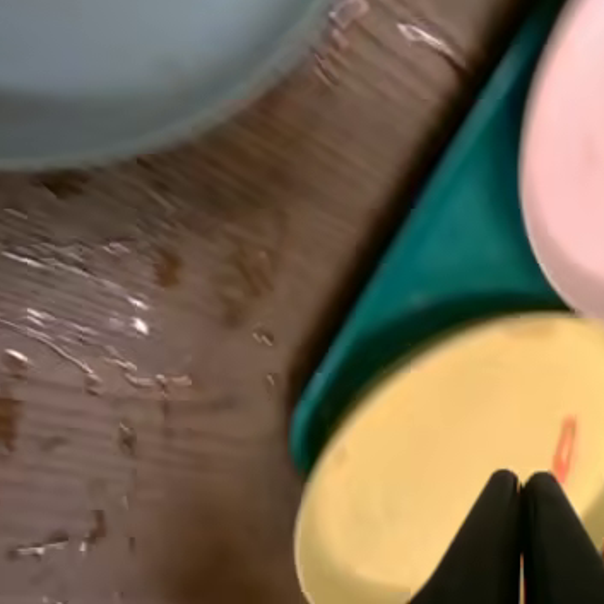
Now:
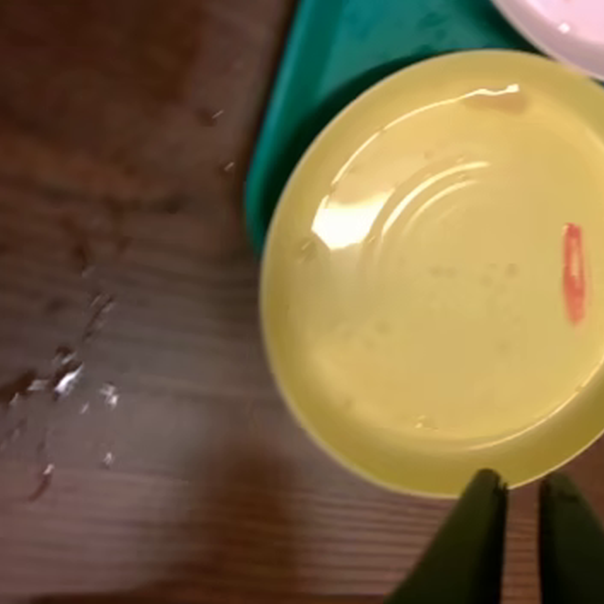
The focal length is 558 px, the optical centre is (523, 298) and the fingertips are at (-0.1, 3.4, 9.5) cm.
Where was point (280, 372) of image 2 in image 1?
[298, 551]
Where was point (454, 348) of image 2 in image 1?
[449, 517]
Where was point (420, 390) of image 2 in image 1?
[412, 551]
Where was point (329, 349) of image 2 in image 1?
[341, 528]
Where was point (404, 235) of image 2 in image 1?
[425, 437]
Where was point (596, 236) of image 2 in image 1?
[588, 424]
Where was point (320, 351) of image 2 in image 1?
[334, 531]
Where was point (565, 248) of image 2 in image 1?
[561, 436]
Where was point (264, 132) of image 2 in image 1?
[322, 368]
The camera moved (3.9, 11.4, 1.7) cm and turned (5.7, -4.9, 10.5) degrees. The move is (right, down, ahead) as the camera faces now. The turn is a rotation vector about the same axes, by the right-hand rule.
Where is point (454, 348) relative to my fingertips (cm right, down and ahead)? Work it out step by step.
In image 1: (449, 517)
Lens distortion: small
Without the rotation = (449, 517) rotated by (-5.7, 4.9, -10.5) degrees = (543, 588)
Shift in y = 588 - 348 = 240 px
Pixels from centre = 588 - 298 = 290 px
Depth = (focal length × move down - pixels from centre × move ahead) / shift = (558 × 11.4 - 290 × 1.7) / 240 = (6361.2 - 493) / 240 = 5868.2 / 240 = 24.5 cm
Right of the camera = (x - centre x) × depth / focal length = (454 - 523) × 24.5 / 558 = -3.0 cm
Down from the camera = (y - centre y) × depth / focal length = (348 - 298) × 24.5 / 558 = 2.2 cm
Offset = (right, down, depth) - fingertips = (-3.0, 2.2, 24.5) - (-0.1, 3.4, 9.5) = (-2.9, -1.2, 15.0) cm
Is that point where the fingertips would close? no
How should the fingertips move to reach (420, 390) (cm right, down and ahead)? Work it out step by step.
In image 1: (412, 551)
Lens distortion: small
Without the rotation = (412, 551) rotated by (-5.7, 4.9, -10.5) degrees = (511, 631)
Shift in y = 631 - 390 = 241 px
Pixels from centre = 631 - 298 = 333 px
Depth = (focal length × move down - pixels from centre × move ahead) / shift = (558 × 11.4 - 333 × 1.7) / 241 = (6361.2 - 566.1) / 241 = 5795.1 / 241 = 24.0 cm
Right of the camera = (x - centre x) × depth / focal length = (420 - 523) × 24.0 / 558 = -4.4 cm
Down from the camera = (y - centre y) × depth / focal length = (390 - 298) × 24.0 / 558 = 4.0 cm
Offset = (right, down, depth) - fingertips = (-4.4, 4.0, 24.0) - (-0.1, 3.4, 9.5) = (-4.3, 0.6, 14.5) cm
Is that point where the fingertips would close? no
